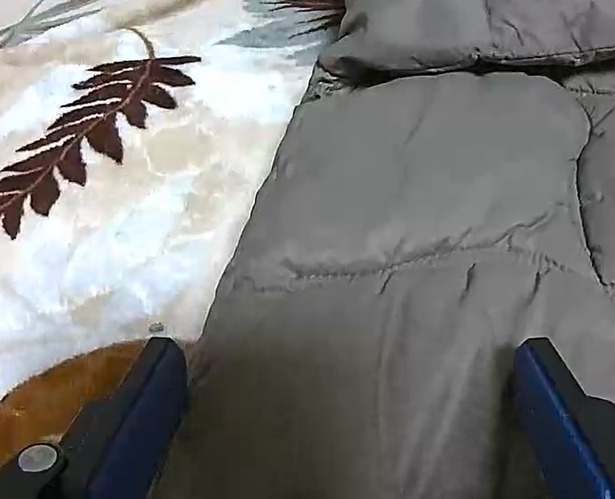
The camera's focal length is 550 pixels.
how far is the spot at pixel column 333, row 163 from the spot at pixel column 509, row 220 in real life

I get 5.6 cm.

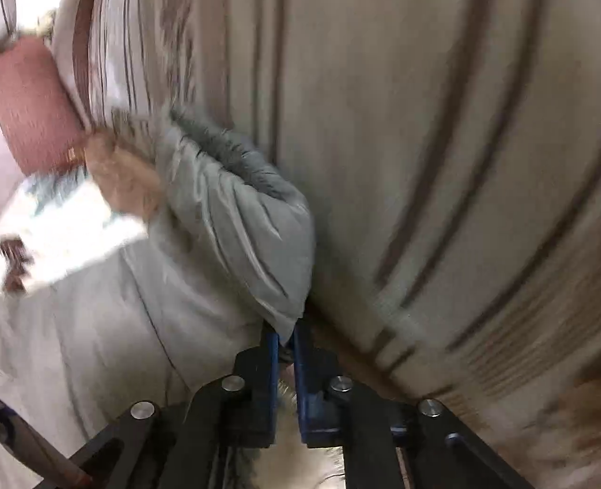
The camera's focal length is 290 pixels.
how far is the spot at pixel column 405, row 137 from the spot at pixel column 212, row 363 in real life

I get 14.0 cm.

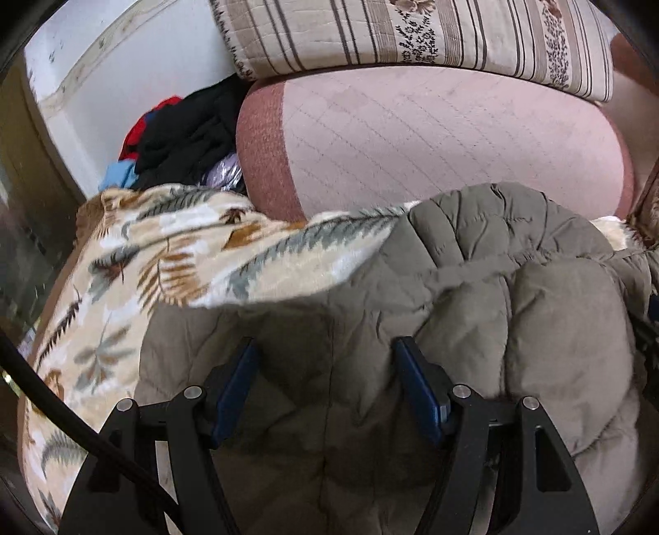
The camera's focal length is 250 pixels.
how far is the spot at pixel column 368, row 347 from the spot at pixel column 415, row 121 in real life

I get 28.4 cm.

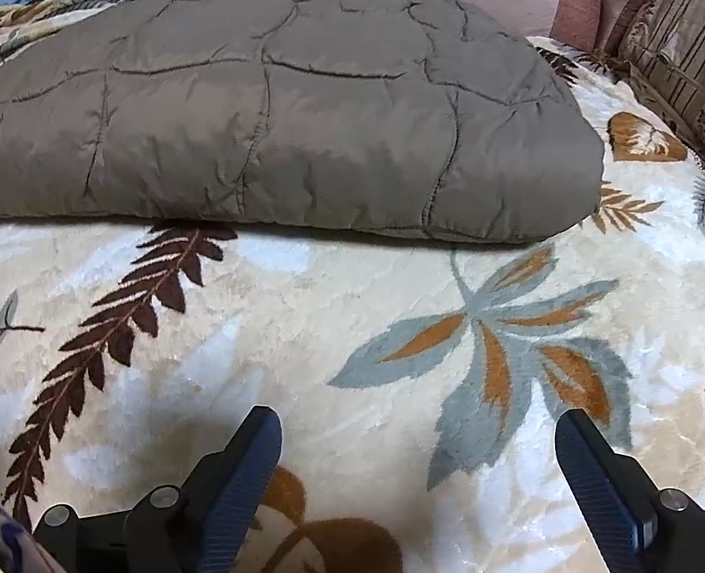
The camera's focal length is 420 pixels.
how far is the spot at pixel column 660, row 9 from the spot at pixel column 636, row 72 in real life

I get 15.2 cm.

